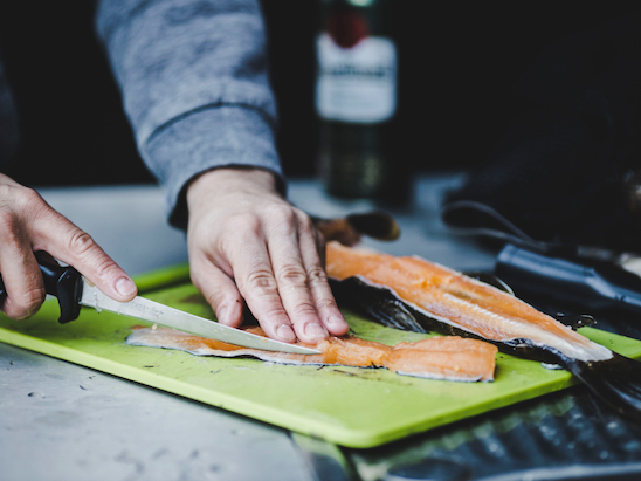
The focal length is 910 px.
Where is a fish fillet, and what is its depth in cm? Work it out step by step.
Location: (351, 355)
Edge pixels: (126, 341), (495, 362)
Size in the image = sqrt((495 - 126)^2 + (362 - 341)^2) = 370 px
True size: about 23.4 cm
Depth = focal length * true size / size in the image = 910 * 23.4 / 370 = 57.6 cm
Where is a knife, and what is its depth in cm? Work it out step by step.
Location: (144, 310)
Edge pixels: (1, 284), (319, 352)
Size in the image = sqrt((319 - 1)^2 + (352 - 284)^2) = 325 px
True size: about 22.2 cm
Depth = focal length * true size / size in the image = 910 * 22.2 / 325 = 62.2 cm
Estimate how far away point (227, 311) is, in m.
0.635
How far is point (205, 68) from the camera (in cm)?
78.5
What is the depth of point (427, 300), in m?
0.661
